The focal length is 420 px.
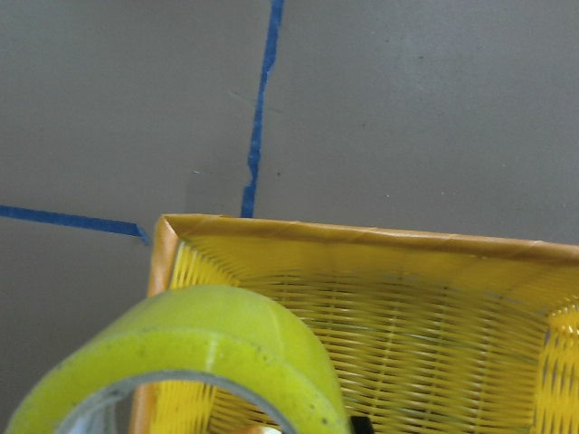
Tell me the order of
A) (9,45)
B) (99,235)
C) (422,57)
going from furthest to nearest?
(9,45) → (99,235) → (422,57)

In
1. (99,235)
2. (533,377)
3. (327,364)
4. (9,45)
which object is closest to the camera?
(327,364)

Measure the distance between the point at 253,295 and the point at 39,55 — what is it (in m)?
0.452

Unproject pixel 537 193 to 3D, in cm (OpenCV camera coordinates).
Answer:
(18.4, -1.7, 31.1)

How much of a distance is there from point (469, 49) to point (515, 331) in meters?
0.220

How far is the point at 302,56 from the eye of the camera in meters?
0.371

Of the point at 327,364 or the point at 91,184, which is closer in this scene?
the point at 327,364

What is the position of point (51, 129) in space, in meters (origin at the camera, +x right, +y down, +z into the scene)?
(-0.249, -0.089, 0.434)

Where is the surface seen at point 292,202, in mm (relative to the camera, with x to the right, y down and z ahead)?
(2, -12, 360)

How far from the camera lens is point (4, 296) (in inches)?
16.85

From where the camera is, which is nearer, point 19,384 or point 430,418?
point 430,418

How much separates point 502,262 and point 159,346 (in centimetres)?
22.2

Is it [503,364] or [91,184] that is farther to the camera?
[91,184]

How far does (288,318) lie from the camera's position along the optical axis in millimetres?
132

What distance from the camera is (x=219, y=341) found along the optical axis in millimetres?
106

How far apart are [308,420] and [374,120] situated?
285mm

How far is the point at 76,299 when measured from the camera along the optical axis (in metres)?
0.405

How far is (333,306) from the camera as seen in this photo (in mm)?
321

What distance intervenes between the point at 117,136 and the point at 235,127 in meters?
0.125

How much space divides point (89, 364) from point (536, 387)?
0.989 feet

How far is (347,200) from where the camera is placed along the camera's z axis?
1.141 ft

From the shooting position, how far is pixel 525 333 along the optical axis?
0.970 feet

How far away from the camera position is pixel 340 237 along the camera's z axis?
0.254 metres
